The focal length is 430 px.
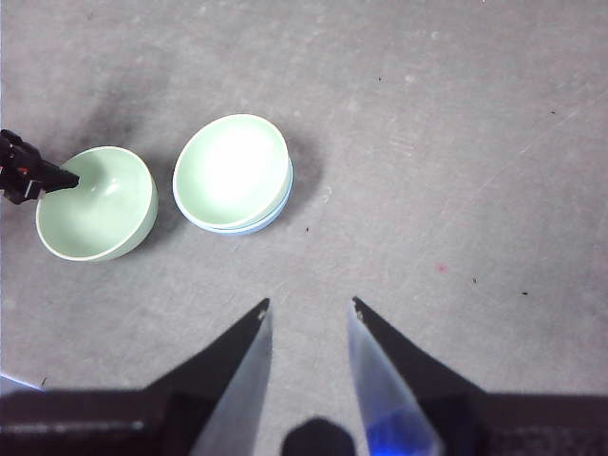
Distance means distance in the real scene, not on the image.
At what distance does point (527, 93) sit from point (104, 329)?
0.588m

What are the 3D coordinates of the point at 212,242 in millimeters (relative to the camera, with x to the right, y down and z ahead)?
(-118, 19, 509)

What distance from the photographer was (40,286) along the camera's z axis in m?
0.500

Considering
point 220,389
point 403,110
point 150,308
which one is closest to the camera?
point 220,389

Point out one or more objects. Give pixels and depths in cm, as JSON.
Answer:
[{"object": "held bowl", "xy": [96, 201], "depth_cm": 53.6}]

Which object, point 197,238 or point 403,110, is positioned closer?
point 197,238

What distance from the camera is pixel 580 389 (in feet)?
1.390

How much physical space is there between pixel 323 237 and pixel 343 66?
254 mm

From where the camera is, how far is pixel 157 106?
588 mm

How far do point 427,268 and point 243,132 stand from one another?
0.266 m

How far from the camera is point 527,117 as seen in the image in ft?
1.781

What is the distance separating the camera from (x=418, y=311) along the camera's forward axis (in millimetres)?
463

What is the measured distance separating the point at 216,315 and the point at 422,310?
22.6 cm

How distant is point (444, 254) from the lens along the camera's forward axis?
48.4 centimetres

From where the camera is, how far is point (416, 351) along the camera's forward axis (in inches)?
3.82

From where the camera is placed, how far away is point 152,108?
1.927ft

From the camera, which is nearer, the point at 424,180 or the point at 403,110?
the point at 424,180

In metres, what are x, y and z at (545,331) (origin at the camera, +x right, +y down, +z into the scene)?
(0.243, 0.109, 0.447)
